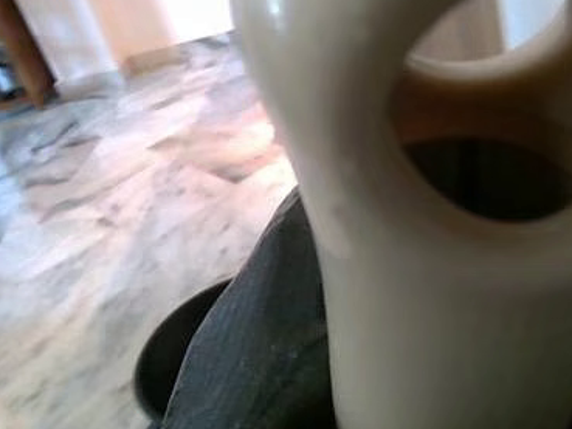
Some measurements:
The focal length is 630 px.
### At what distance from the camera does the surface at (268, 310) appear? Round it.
About 0.07 m

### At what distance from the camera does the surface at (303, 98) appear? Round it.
About 0.06 m

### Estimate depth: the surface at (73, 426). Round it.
About 1.16 m

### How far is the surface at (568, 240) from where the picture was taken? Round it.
About 0.06 m

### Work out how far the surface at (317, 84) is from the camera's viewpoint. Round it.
About 0.05 m

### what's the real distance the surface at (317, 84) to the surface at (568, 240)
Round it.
About 0.03 m

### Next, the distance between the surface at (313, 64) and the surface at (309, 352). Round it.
About 0.03 m

